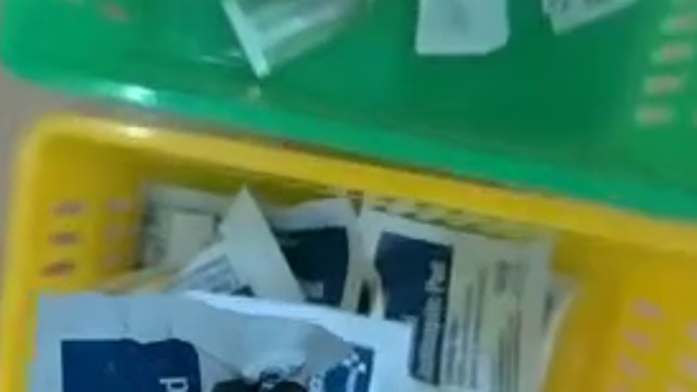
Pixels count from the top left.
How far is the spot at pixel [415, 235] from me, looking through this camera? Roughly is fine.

20 centimeters

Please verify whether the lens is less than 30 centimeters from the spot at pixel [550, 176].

yes

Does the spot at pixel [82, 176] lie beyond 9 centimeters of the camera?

yes

